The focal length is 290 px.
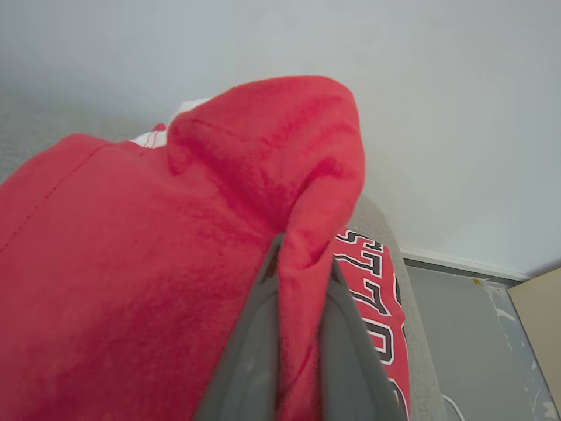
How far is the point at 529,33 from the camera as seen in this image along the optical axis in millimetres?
298

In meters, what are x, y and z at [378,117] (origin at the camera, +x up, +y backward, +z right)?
(0.126, -0.385, 0.133)

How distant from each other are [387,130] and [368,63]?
9.9 centimetres

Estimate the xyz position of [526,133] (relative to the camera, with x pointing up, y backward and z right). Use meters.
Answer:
(0.116, -0.389, 0.365)

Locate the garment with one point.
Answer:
(169, 233)

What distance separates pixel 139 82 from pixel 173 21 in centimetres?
8.5

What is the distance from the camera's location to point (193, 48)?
335mm

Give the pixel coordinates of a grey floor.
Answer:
[462, 338]

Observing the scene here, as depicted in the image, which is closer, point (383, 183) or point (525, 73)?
point (525, 73)

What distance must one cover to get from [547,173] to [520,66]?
228 millimetres

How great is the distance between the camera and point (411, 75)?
1.124 feet

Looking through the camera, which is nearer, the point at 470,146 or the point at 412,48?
the point at 412,48

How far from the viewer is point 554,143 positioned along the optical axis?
396 mm

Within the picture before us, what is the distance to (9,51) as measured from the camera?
34.1 centimetres

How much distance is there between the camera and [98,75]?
359mm

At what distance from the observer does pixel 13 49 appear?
1.116ft

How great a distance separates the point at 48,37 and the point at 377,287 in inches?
16.57

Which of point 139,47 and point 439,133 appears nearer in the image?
point 139,47

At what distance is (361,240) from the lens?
0.25 m
